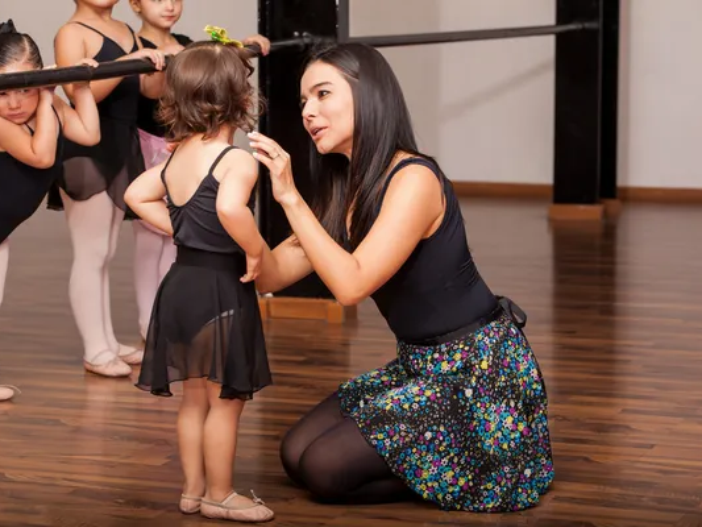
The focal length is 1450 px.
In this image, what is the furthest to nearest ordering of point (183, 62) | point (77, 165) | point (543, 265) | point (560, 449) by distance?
point (543, 265), point (77, 165), point (560, 449), point (183, 62)

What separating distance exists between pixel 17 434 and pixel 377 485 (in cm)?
105

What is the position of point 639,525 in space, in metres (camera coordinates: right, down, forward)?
(0.57, 0.51, 2.85)

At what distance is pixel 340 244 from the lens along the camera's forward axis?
301cm

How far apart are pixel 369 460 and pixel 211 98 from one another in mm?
796

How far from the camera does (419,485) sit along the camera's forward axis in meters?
2.95

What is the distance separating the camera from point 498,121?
28.1 feet

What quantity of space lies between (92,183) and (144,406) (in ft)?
2.53

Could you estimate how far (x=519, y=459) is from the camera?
300cm

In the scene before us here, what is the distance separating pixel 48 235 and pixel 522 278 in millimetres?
2605

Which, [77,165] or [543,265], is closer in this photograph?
[77,165]

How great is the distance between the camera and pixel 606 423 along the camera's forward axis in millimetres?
3645

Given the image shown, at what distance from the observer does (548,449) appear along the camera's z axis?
3085 mm

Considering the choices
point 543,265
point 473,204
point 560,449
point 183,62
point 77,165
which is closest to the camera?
point 183,62

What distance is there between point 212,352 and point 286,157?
16.4 inches

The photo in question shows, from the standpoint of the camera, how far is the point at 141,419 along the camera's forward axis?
12.2 ft

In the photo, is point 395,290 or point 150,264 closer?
point 395,290

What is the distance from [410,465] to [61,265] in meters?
3.55

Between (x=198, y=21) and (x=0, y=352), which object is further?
(x=198, y=21)

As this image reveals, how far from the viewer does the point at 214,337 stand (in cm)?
285

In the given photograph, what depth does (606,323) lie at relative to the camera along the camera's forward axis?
490cm

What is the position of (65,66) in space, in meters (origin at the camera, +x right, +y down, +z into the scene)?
(-0.78, -0.54, 3.94)

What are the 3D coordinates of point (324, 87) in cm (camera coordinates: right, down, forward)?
(-5, -35, 291)
